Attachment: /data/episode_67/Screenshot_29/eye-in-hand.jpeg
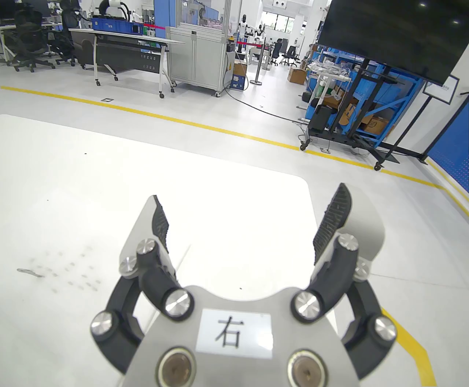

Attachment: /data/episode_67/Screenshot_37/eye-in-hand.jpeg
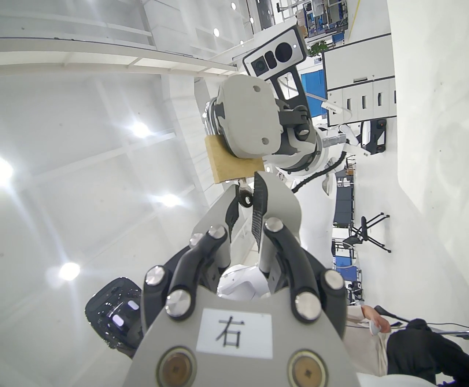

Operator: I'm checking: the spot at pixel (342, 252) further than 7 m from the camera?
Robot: Nope
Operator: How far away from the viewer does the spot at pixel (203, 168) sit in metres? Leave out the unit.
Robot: 4.00
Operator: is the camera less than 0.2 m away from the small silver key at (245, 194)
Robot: Yep
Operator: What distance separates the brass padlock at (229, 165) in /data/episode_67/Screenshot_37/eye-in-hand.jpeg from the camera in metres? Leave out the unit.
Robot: 0.13
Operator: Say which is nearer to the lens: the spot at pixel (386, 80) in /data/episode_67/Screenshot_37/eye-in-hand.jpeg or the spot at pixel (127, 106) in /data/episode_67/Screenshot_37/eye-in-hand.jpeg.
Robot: spot at pixel (386, 80) in /data/episode_67/Screenshot_37/eye-in-hand.jpeg
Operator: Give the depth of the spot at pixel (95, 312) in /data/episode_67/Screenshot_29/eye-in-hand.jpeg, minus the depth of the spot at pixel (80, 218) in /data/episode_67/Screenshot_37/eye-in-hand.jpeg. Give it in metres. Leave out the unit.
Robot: -2.08
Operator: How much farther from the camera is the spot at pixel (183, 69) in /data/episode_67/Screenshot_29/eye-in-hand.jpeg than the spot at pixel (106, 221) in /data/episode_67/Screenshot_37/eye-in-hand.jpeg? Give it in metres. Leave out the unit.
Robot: 0.42
